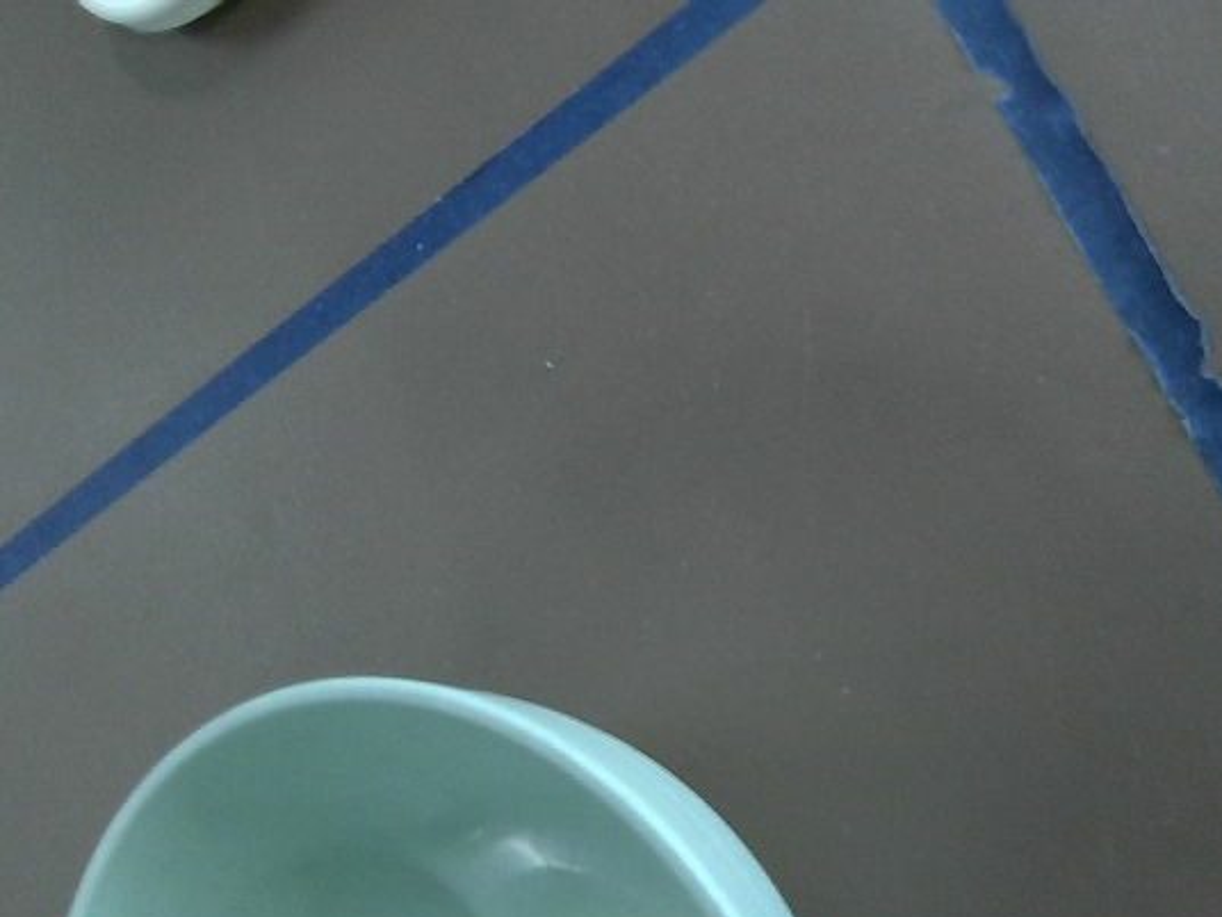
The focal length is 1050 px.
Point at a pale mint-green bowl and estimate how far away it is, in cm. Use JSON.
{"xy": [377, 888], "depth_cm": 19.5}
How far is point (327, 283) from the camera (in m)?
0.229
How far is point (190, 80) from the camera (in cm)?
24.7
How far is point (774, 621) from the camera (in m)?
0.186
